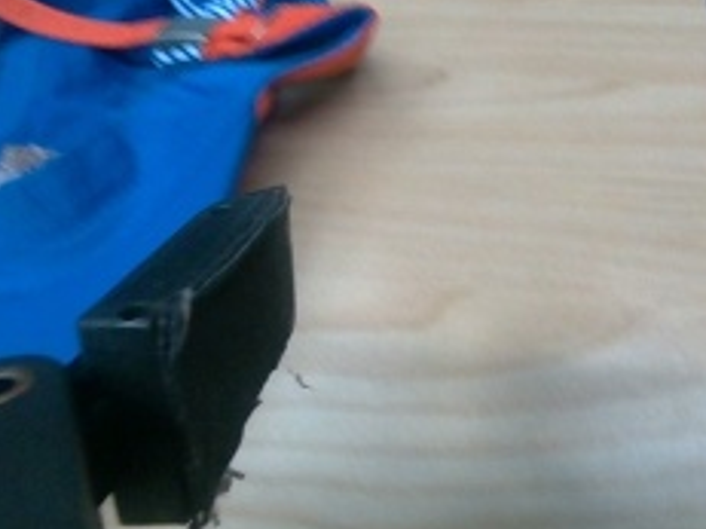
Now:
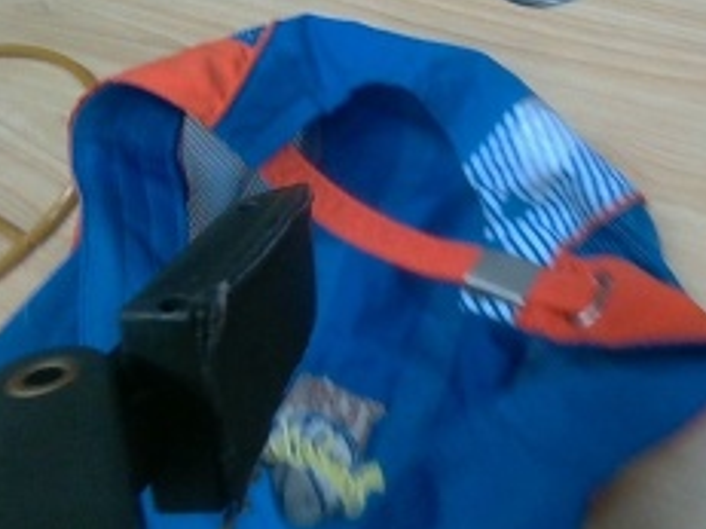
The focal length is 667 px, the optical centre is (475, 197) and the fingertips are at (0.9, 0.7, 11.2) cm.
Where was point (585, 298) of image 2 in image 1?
[257, 24]
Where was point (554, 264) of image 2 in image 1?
[234, 19]
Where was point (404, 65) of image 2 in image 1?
out of view
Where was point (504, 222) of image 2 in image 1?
[190, 7]
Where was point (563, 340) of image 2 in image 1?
[241, 54]
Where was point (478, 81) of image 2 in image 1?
out of view
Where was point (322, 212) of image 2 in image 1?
[9, 14]
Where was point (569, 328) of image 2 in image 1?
[246, 46]
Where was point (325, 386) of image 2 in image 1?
[32, 143]
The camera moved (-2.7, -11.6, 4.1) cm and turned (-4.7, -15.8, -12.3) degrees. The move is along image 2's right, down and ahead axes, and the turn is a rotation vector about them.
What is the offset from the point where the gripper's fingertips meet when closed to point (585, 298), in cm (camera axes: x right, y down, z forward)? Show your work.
Match in image 1: (257, 24)
Lens distortion: small
With the camera's turn undone = (257, 24) rotated by (4.7, 15.8, 12.3) degrees = (490, -50)
Parallax in y = -50 − 298 = -348 px
Pixels from centre = -50 − 197 = -247 px
Depth = (focal length × move down − pixels from centre × move ahead) ÷ parallax = (667 × (-11.6) − (-247) × 4.1) ÷ (-348) = (-7737.2 − (-1012.7)) ÷ (-348) = -6724.5 ÷ (-348) = 19.3 cm
Right of the camera = (x − centre x) × depth ÷ focal length = (585 − 475) × 19.3 ÷ 667 = 3.2 cm
Down from the camera = (y − centre y) × depth ÷ focal length = (298 − 197) × 19.3 ÷ 667 = 2.9 cm
Offset = (right, down, depth) − fingertips = (3.2, 2.9, 19.3) − (0.9, 0.7, 11.2) = (2.3, 2.2, 8.1) cm
Would the fingertips close on that exact spot? no
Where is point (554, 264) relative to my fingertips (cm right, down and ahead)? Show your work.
Match in image 1: (234, 19)
Lens distortion: small
With the camera's turn undone = (234, 19) rotated by (4.7, 15.8, 12.3) degrees = (470, -58)
Parallax in y = -58 − 264 = -322 px
Pixels from centre = -58 − 197 = -255 px
Depth = (focal length × move down − pixels from centre × move ahead) ÷ parallax = (667 × (-11.6) − (-255) × 4.1) ÷ (-322) = (-7737.2 − (-1045.5)) ÷ (-322) = -6691.7 ÷ (-322) = 20.8 cm
Right of the camera = (x − centre x) × depth ÷ focal length = (554 − 475) × 20.8 ÷ 667 = 2.5 cm
Down from the camera = (y − centre y) × depth ÷ focal length = (264 − 197) × 20.8 ÷ 667 = 2.1 cm
Offset = (right, down, depth) − fingertips = (2.5, 2.1, 20.8) − (0.9, 0.7, 11.2) = (1.6, 1.4, 9.6) cm
Would the fingertips close on that exact spot? no
